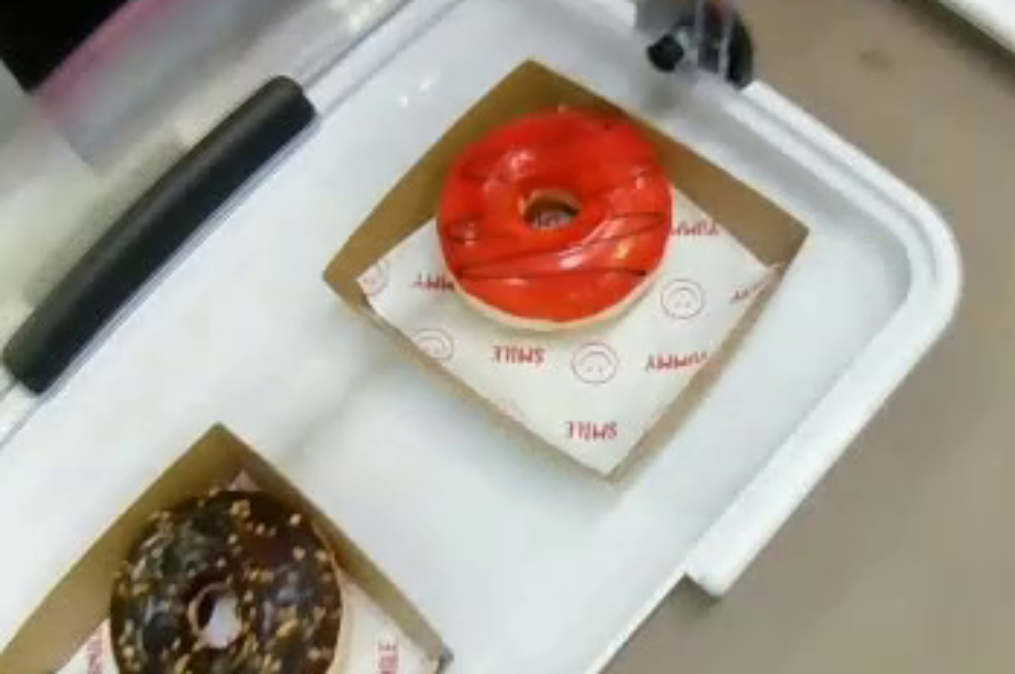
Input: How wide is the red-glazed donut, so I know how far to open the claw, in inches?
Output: 3.5 inches
